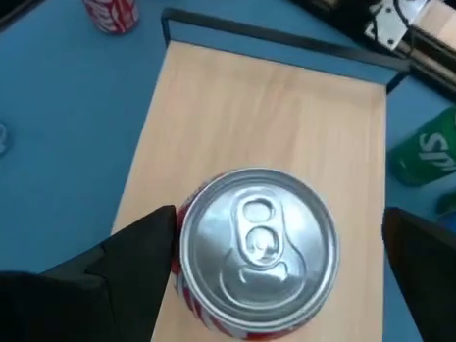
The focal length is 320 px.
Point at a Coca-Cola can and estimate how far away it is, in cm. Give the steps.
Location: (110, 9)
Opposite edges: (87, 11), (137, 11)
Size in pixels = 137 - 87 = 50 px
True size ≈ 6.2 cm
Depth = focal length × true size / size in pixels = 320 × 6.2 / 50 = 39.7 cm
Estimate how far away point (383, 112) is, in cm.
27.7
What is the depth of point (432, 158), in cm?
34.5
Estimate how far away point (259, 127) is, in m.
0.255
